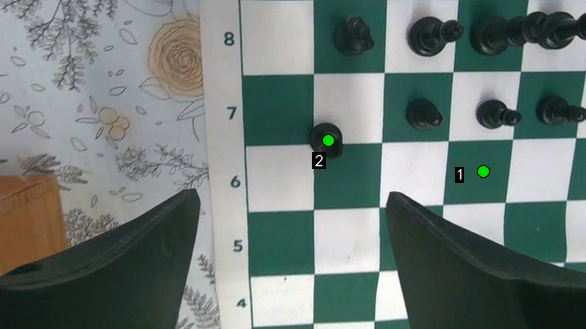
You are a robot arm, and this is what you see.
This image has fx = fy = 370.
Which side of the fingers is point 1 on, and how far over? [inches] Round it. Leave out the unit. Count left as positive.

-4

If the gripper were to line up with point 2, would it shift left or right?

right

